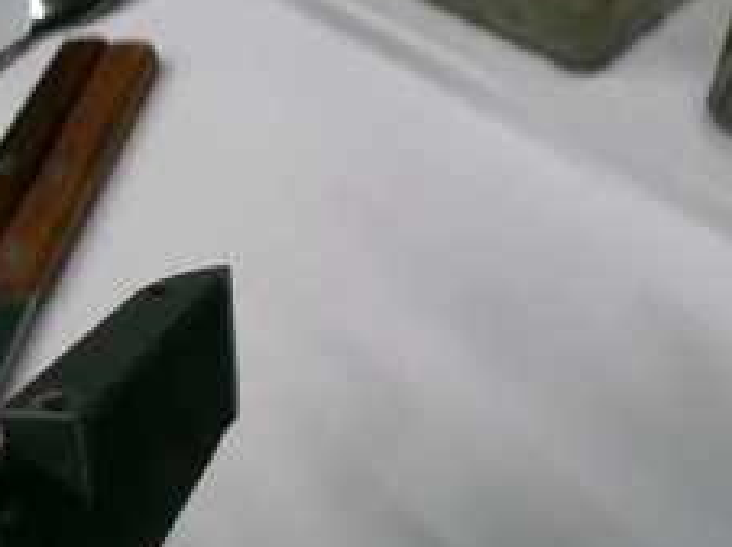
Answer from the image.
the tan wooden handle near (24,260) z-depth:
17 cm
